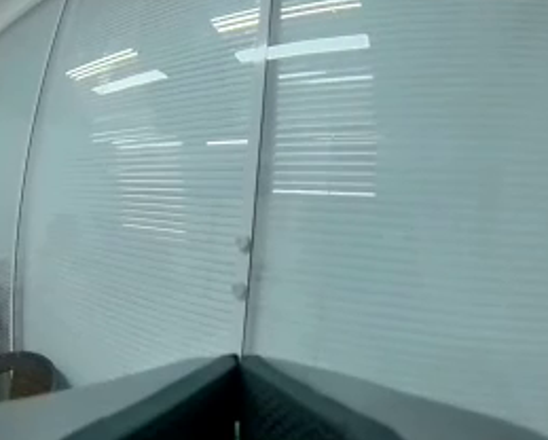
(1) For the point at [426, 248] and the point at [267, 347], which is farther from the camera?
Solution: the point at [267, 347]
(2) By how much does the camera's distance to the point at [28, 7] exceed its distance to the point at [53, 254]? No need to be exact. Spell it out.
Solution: two hundred twenty-four millimetres
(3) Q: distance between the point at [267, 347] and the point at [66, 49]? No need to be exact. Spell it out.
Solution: one thousand two hundred ninety-three millimetres
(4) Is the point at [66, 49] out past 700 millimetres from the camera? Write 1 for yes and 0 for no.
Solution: 1
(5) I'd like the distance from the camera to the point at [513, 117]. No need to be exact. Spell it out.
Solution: five hundred fourteen millimetres
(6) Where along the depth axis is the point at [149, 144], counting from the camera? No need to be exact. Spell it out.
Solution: eight hundred nineteen millimetres
